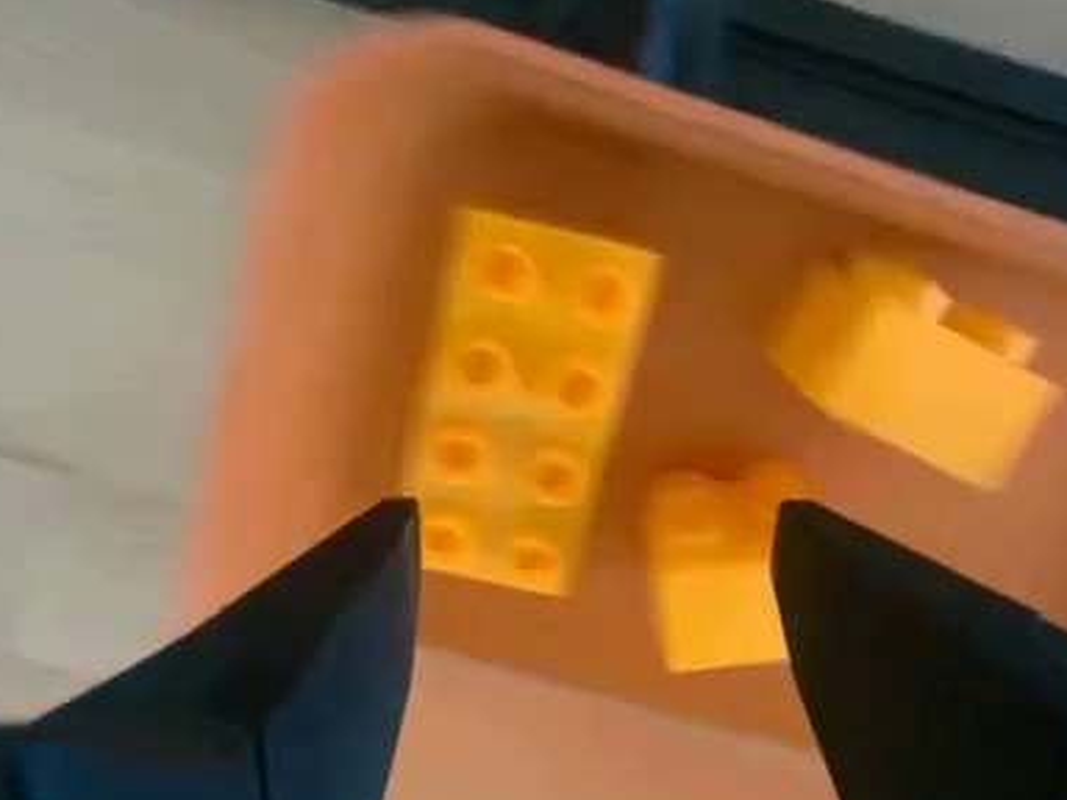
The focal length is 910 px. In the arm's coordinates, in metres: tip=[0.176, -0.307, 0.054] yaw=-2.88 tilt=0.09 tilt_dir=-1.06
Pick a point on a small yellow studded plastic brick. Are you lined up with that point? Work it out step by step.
Small yellow studded plastic brick: pixel (709, 518)
Spot straight below the gripper: (587, 450)
Offset right in the image ≈ 0.022 m
Offset up in the image ≈ -0.015 m
Image right, in the arm's axes = (cos(yaw), sin(yaw)) = (cos(-2.88), sin(-2.88)) = (-0.966, -0.259)
Image up, in the arm's axes = (-sin(yaw), cos(yaw)) = (0.259, -0.966)
Move = offset right × image right + offset up × image up = 0.022 × (-0.966, -0.259) + (-0.015) × (0.259, -0.966) = (-0.025, 0.009) m
New position = tip + move = (0.176, -0.307) + (-0.025, 0.009) = (0.151, -0.298) m
Length of the move = √((-0.025)² + 0.009²) = 0.027 m
Lined up (within 0.02 m)? 0.027 ≥ 0.02, so no
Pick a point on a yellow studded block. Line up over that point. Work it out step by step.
Yellow studded block: pixel (548, 290)
Spot straight below the gripper: (587, 450)
Offset right in the image ≈ -0.006 m
Offset up in the image ≈ 0.027 m
Image right, in the arm's axes = (cos(yaw), sin(yaw)) = (cos(-2.88), sin(-2.88)) = (-0.966, -0.259)
Image up, in the arm's axes = (-sin(yaw), cos(yaw)) = (0.259, -0.966)
Move = offset right × image right + offset up × image up = -0.006 × (-0.966, -0.259) + 0.027 × (0.259, -0.966) = (0.013, -0.025) m
New position = tip + move = (0.176, -0.307) + (0.013, -0.025) = (0.189, -0.332) m
Length of the move = √(0.013² + (-0.025)²) = 0.028 m
Lined up to begin with (within 0.02 m)? 0.028 ≥ 0.02, so no
